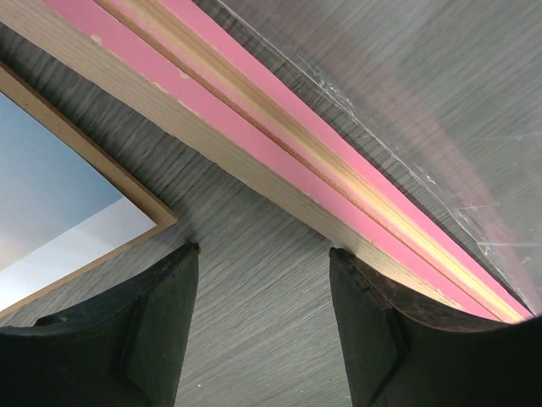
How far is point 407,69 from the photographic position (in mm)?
104

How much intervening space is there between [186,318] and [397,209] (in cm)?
8.5

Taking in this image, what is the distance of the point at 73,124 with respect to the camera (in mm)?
105

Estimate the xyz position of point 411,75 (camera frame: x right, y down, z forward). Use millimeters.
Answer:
(41, -37, 106)

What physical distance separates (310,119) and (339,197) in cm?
3.0

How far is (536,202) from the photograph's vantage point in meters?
0.148

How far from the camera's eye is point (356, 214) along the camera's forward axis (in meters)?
0.128

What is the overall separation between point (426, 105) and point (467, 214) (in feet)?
0.196

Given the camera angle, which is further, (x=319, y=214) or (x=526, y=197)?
(x=526, y=197)

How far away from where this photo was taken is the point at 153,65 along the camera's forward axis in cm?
8.7

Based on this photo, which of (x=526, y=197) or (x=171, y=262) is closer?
(x=171, y=262)

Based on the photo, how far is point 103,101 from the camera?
0.102m

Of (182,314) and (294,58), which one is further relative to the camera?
(182,314)

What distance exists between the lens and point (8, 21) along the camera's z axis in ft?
0.266

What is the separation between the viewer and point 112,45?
82 mm

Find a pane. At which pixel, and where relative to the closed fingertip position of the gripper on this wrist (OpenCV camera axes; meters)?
(461, 102), offset (0.062, -0.050, -0.036)

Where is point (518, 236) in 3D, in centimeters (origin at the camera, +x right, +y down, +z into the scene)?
(11.1, 1.5, 16.2)

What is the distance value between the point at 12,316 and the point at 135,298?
124mm
